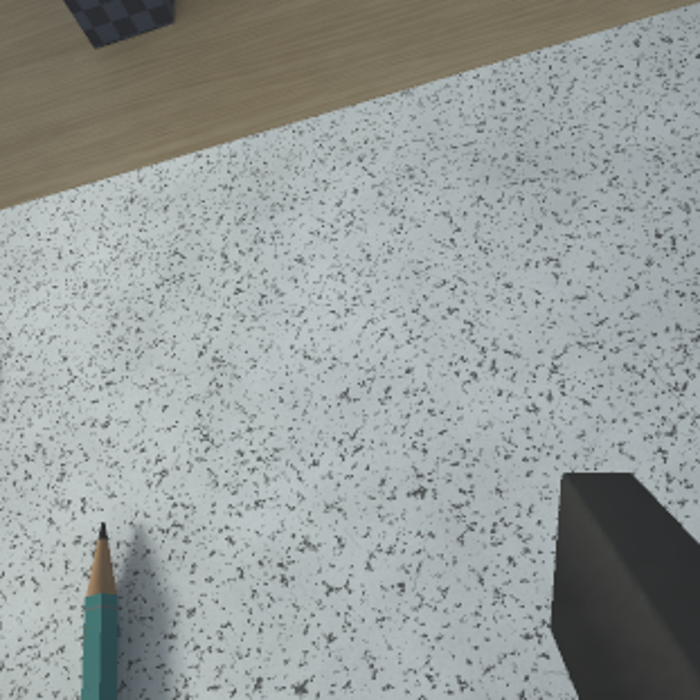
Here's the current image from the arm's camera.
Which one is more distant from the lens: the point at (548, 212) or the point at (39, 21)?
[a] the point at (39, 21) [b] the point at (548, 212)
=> a
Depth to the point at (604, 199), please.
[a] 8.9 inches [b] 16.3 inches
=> a
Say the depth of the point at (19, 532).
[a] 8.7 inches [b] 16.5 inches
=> a
